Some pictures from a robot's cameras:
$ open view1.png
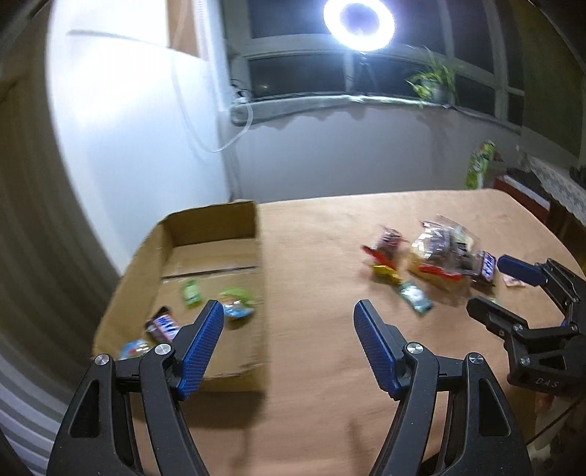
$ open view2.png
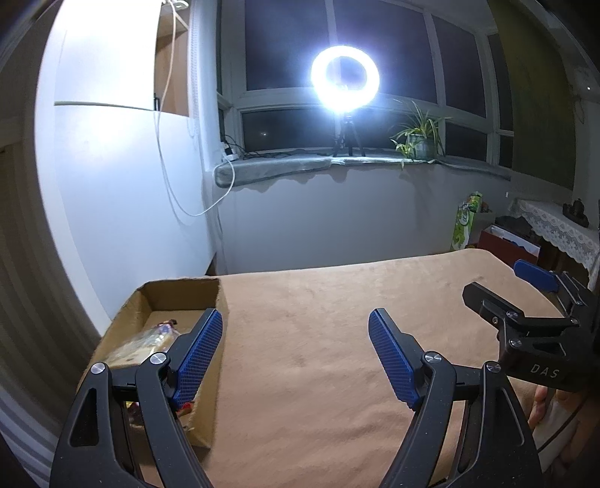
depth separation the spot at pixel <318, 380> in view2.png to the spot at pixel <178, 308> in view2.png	120 millimeters.
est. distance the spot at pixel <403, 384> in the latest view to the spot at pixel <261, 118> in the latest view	1619 millimeters.
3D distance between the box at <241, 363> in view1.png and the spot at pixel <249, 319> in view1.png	51 millimeters.
